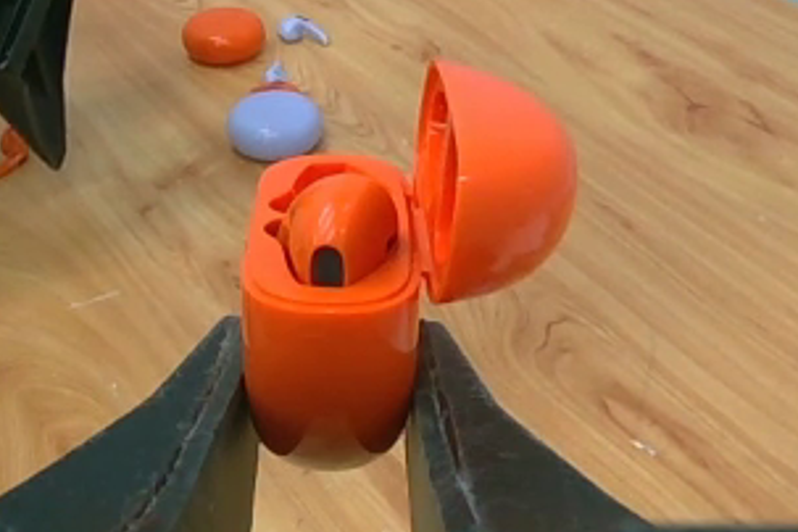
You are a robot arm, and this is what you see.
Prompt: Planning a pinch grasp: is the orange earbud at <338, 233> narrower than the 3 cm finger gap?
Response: Yep

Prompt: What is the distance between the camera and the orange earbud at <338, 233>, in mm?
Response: 111 mm

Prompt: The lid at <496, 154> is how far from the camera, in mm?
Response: 110 mm

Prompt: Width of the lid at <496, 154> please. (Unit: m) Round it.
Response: 0.02 m

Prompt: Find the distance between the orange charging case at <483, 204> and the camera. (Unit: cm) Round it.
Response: 11 cm

